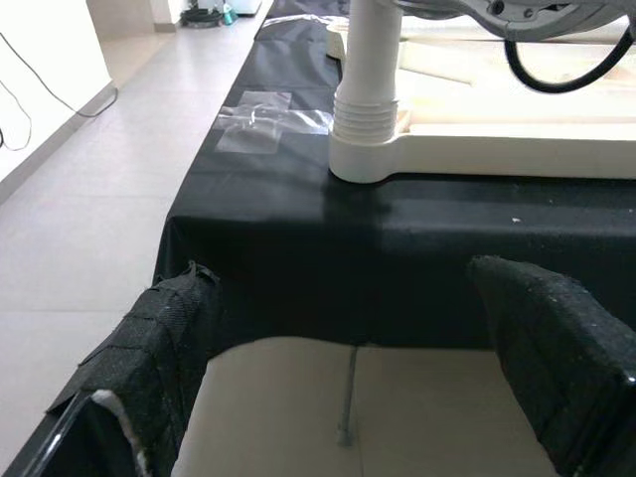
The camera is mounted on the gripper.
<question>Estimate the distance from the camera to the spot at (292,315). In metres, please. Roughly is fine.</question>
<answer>~0.31m.</answer>
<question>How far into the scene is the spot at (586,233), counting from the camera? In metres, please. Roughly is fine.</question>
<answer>~0.28m.</answer>
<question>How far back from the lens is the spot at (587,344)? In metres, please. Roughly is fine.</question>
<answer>~0.06m.</answer>
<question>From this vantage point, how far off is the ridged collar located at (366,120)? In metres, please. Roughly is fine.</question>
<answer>~0.30m.</answer>
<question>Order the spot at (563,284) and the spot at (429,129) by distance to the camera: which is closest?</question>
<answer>The spot at (563,284).</answer>
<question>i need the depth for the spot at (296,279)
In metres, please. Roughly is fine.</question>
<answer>~0.30m.</answer>
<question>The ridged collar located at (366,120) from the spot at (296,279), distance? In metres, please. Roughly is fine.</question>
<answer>~0.13m.</answer>
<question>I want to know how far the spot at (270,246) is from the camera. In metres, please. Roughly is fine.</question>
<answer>~0.28m.</answer>
